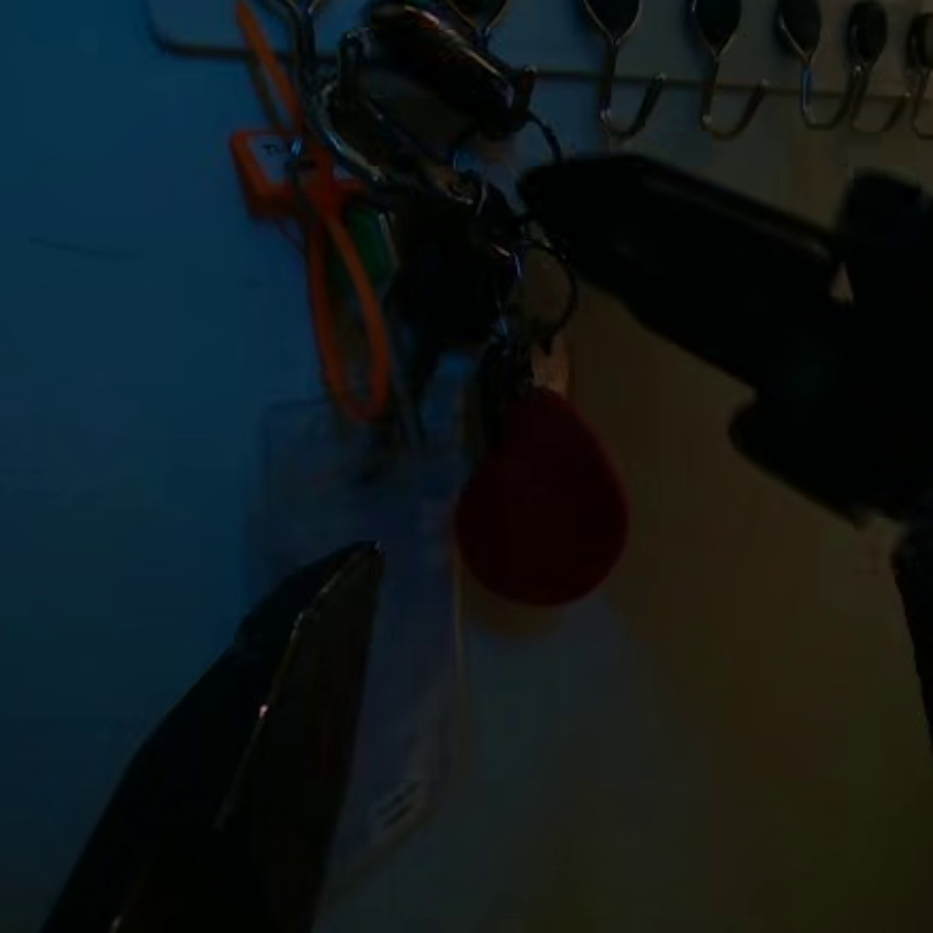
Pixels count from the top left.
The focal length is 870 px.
**The red tag less wide than 90 mm?**
Yes.

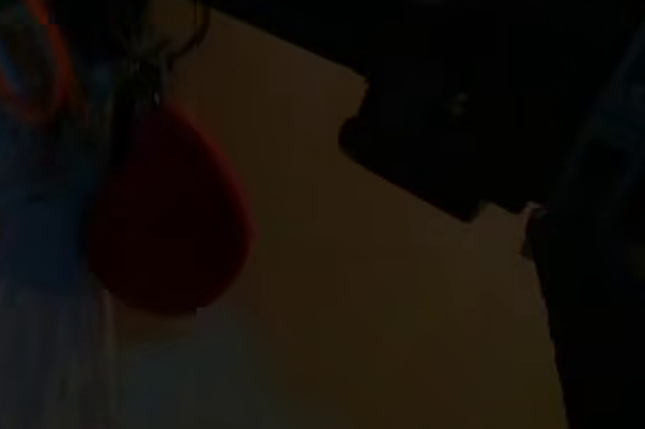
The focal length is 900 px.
**The red fob less wide than 15 mm?**
No.

